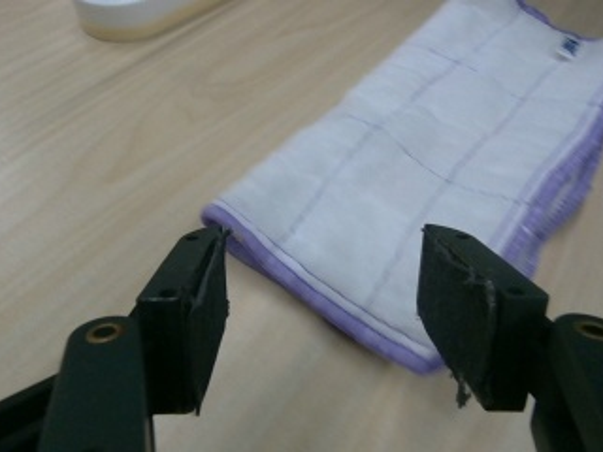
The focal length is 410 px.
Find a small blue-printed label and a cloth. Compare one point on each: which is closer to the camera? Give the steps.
Small blue-printed label: at (570, 44), depth: about 26.1 cm
Cloth: at (456, 145), depth: about 20.5 cm
Comparison: 20.5 < 26.1
Closer: cloth
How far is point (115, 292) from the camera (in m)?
0.168
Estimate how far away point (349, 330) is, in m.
0.155
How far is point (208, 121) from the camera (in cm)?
22.9
